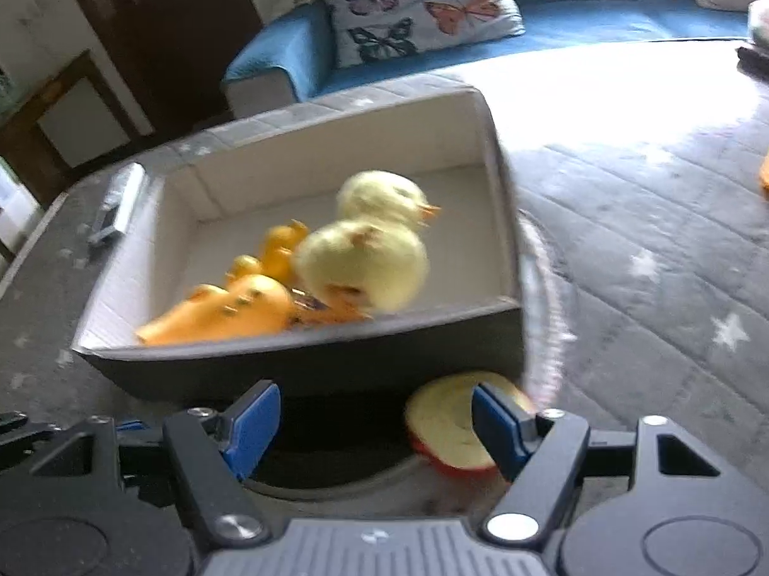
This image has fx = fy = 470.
How big is the plush yellow chick at <372, 194> along its longest side?
Options: 8.9 centimeters | 5.0 centimeters
5.0 centimeters
Depth of the plush yellow chick at <372, 194> from the viewer?
Options: 12.5 centimeters | 23.6 centimeters
23.6 centimeters
